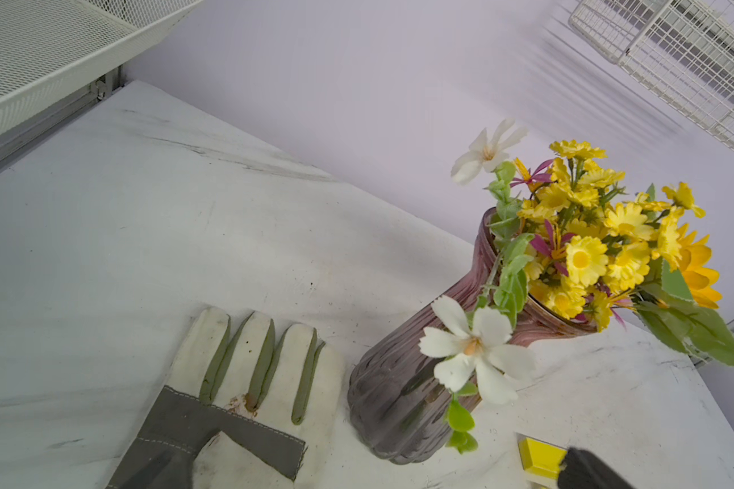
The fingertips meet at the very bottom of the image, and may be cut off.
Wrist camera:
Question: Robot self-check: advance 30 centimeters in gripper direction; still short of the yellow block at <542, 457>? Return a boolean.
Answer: false

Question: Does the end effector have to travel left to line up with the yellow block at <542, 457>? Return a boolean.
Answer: false

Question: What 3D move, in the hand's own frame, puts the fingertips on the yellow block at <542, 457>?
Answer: right: 18.0 centimeters, down: 29.0 centimeters, forward: 22.2 centimeters

